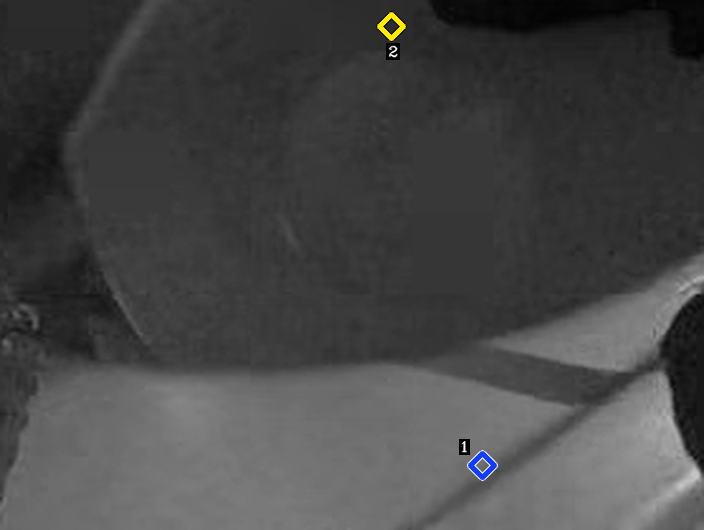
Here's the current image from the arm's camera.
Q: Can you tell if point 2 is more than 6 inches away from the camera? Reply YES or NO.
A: YES.
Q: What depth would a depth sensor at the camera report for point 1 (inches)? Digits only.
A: 5.8
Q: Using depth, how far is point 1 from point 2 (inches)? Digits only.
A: 8.5
